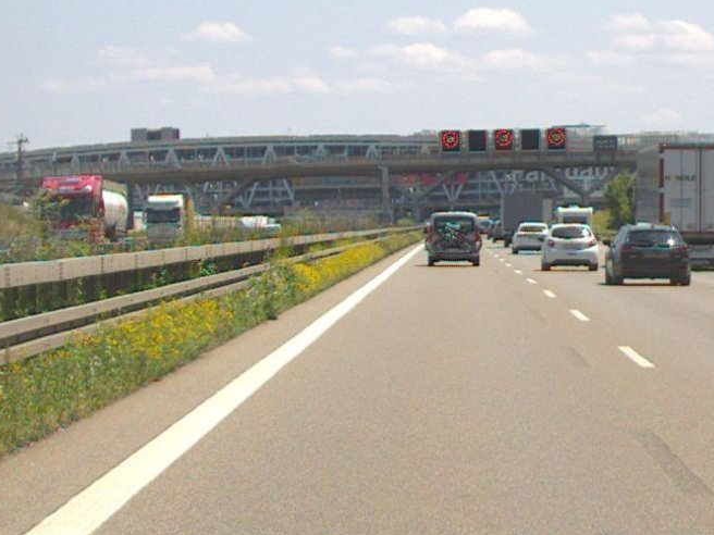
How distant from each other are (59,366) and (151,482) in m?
5.45

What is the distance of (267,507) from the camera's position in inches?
774

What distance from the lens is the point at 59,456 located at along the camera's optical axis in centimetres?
2367

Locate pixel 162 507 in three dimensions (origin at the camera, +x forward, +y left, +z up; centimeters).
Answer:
(1956, 101, -125)

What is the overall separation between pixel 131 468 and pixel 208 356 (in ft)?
45.3

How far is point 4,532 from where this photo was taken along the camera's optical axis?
58.7ft

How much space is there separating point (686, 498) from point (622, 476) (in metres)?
1.70

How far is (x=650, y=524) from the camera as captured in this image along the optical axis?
18590mm

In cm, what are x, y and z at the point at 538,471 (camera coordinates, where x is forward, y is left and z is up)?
(2246, -109, -122)

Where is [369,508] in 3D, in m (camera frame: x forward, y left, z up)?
(19.60, -0.07, -1.26)

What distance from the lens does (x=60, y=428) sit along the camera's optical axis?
2520 cm

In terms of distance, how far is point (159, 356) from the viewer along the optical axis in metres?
32.9

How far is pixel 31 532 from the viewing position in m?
17.9

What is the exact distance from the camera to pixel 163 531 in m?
18.1

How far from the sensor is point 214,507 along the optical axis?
64.2ft

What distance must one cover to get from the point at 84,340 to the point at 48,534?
12442 mm
